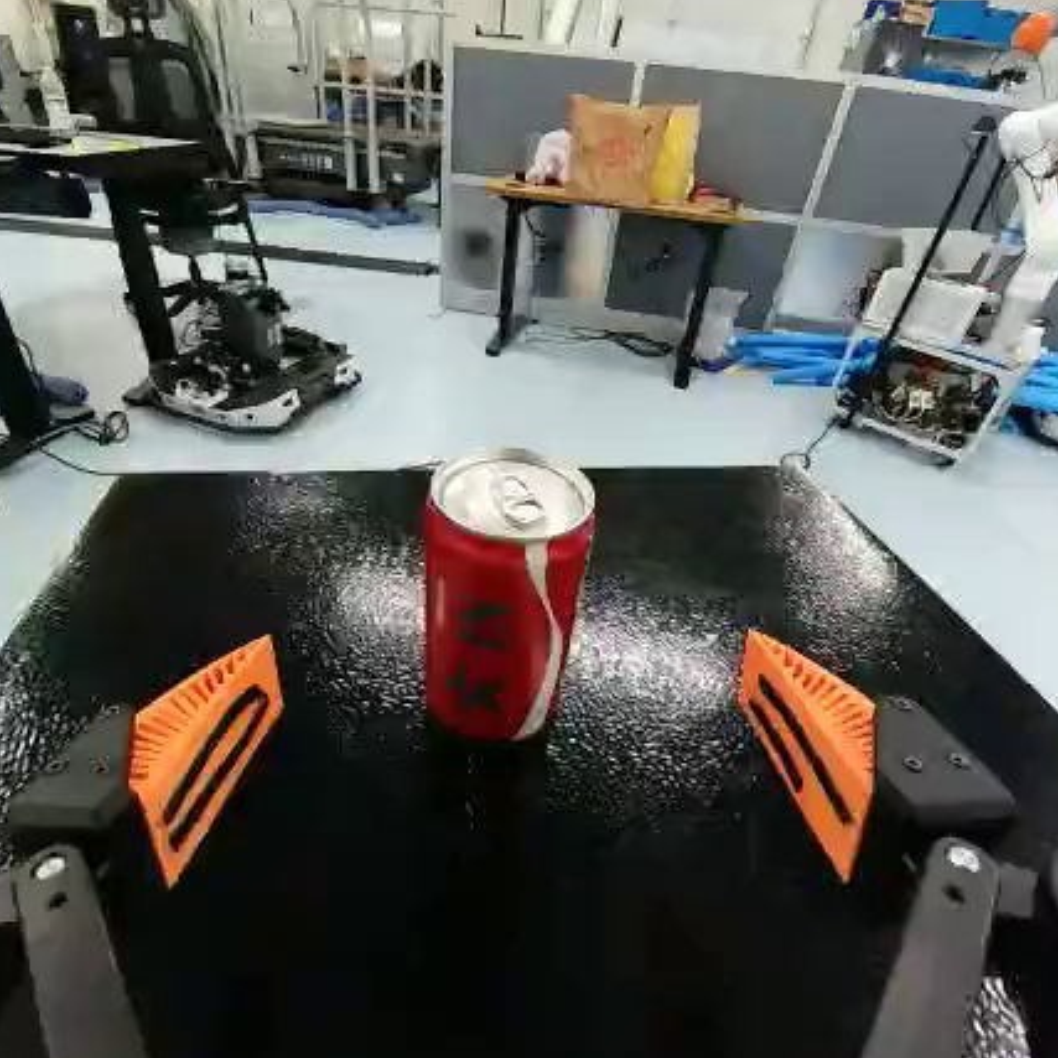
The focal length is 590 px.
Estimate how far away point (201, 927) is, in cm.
17.3
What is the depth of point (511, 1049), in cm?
15.7
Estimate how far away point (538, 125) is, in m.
2.62
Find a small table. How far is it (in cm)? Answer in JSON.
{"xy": [623, 204], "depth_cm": 213.4}
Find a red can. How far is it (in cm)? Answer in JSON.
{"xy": [499, 620], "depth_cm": 19.4}
